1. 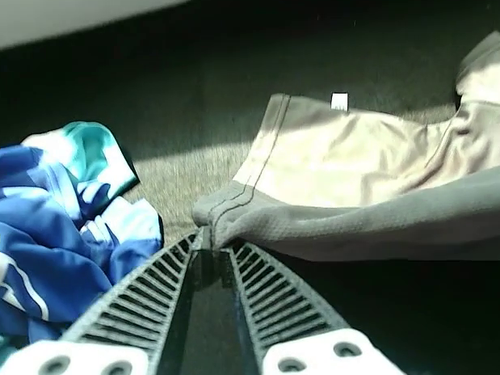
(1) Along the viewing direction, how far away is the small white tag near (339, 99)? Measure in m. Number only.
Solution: 0.366
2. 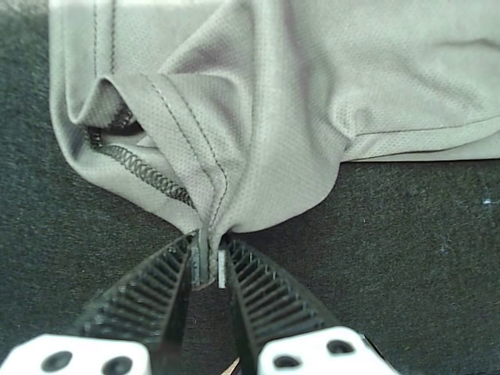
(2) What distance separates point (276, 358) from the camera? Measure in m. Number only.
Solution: 0.080
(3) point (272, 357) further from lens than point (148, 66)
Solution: no
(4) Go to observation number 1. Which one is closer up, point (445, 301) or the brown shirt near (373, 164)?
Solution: point (445, 301)
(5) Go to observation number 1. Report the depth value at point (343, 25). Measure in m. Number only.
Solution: 0.401
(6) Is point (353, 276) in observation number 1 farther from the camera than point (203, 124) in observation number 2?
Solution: yes
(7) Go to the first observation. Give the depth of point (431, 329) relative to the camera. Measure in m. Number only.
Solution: 0.271
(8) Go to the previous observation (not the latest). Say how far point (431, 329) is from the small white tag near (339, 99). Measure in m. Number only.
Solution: 0.220
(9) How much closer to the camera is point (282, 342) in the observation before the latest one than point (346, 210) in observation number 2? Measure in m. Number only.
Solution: 0.095
